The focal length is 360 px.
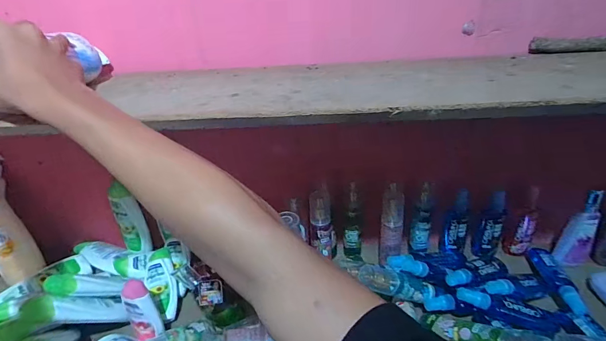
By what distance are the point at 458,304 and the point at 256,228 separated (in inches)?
16.72

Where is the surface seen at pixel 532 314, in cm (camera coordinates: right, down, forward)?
(33.2, 20.9, 52.1)

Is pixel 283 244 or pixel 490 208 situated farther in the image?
pixel 490 208

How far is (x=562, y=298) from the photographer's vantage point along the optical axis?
1.841 ft

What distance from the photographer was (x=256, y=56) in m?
0.768

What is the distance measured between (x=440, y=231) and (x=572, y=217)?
21.4cm

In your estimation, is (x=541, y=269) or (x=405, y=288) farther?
(x=541, y=269)

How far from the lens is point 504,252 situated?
0.699 metres

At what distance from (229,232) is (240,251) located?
1.6cm

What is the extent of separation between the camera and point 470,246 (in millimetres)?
686

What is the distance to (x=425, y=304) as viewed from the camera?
551 mm

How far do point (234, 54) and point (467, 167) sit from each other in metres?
0.523

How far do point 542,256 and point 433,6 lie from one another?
470 millimetres

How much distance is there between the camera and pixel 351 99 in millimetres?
393

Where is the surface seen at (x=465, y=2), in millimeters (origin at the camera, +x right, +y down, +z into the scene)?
(238, -246, 528)

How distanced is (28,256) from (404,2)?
77.9cm

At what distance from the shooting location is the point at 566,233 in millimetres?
645

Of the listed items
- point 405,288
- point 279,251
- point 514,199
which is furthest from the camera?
point 514,199

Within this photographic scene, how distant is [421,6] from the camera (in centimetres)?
57.0

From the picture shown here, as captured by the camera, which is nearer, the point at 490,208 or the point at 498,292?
the point at 498,292

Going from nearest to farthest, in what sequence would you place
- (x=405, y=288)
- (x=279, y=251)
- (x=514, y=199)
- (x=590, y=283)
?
(x=279, y=251)
(x=405, y=288)
(x=590, y=283)
(x=514, y=199)

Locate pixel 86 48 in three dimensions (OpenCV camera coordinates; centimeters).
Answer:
(-29.1, -16.4, 48.5)

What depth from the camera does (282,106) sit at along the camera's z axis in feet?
1.186
